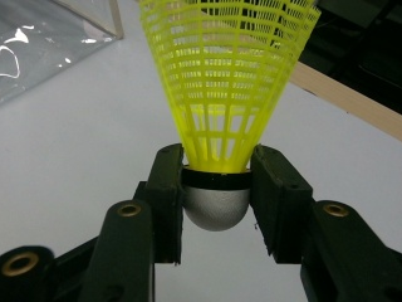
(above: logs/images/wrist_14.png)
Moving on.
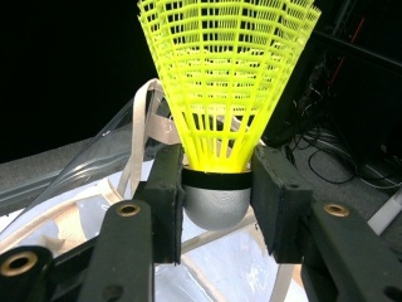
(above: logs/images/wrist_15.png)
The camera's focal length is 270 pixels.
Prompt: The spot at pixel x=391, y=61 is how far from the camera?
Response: Approximately 80.6 centimeters.

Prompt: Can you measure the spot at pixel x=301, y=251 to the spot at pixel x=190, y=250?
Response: Approximately 6.7 centimeters.

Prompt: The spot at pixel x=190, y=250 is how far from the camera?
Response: Approximately 12.9 centimeters.

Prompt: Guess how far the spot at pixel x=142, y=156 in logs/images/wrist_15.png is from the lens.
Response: Approximately 27.7 centimeters.

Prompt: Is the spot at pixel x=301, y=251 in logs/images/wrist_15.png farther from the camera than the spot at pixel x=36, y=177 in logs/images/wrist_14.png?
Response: No.

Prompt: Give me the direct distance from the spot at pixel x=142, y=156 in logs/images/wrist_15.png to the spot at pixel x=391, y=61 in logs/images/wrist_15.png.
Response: Approximately 85.5 centimeters.

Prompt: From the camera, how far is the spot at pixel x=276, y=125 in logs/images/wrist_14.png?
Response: Approximately 33.6 centimeters.

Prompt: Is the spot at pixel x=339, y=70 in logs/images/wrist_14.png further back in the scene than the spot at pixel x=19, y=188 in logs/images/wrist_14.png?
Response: Yes.

